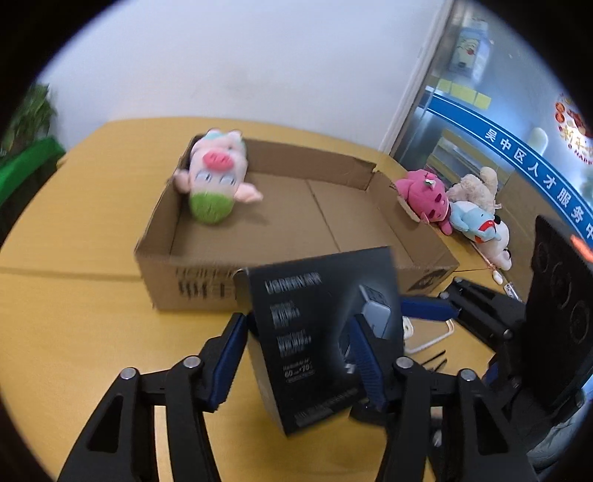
- Do you see a pink pig plush anywhere?
- Yep.
- Quick one: depth of the point at (297,397)? Round it. Don't use digits.
- Eleven centimetres.
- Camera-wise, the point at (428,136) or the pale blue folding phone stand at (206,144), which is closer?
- No pale blue folding phone stand visible.
- Next: the open cardboard box at (166,282) or the point at (208,114), which is closer to the camera?
- The open cardboard box at (166,282).
